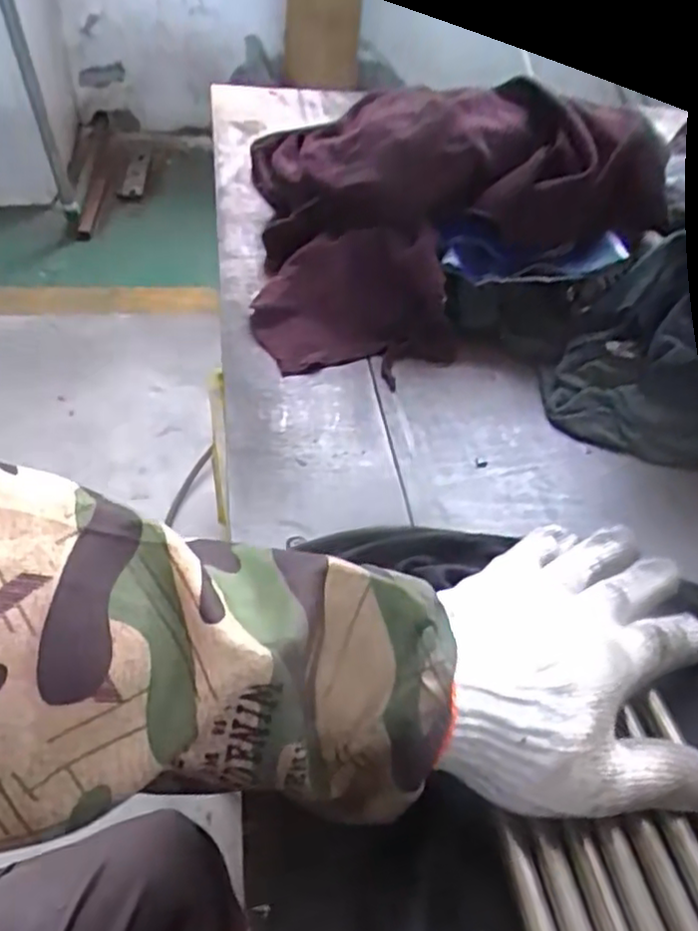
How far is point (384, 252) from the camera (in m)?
0.51
